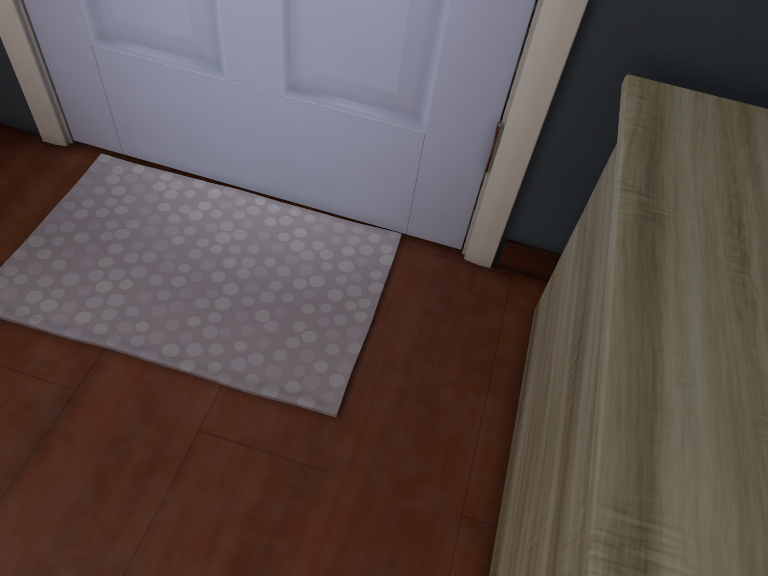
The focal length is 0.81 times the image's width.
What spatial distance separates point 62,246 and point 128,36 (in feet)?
1.20

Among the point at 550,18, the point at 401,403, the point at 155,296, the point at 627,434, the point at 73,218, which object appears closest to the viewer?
the point at 627,434

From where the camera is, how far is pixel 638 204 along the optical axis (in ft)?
1.95

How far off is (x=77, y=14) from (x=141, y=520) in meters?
0.77

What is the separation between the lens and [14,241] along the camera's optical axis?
1.07m

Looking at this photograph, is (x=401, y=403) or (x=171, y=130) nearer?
(x=401, y=403)

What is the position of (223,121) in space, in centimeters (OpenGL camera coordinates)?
(-27.5, 28.5, -107.5)

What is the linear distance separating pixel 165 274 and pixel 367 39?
0.50 metres

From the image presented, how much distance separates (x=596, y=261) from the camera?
72.2cm

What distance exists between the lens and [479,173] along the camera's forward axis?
3.296 feet

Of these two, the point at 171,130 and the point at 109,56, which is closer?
the point at 109,56

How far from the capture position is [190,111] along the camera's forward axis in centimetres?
108.0

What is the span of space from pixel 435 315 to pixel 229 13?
0.56 metres

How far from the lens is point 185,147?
45.24 inches

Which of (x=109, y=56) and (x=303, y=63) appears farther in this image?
(x=109, y=56)

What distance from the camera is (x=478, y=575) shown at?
81.1 cm

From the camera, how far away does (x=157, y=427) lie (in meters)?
0.89

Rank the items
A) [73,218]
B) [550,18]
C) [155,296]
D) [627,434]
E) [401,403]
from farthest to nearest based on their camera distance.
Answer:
[73,218]
[155,296]
[401,403]
[550,18]
[627,434]

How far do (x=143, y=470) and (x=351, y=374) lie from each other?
1.058 feet

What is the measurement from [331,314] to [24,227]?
1.834ft

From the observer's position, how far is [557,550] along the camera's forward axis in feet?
1.79

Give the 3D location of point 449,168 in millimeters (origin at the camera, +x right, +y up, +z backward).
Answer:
(106, 193, -1014)

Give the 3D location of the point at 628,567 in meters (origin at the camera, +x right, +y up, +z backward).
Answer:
(0.151, -0.172, -0.387)
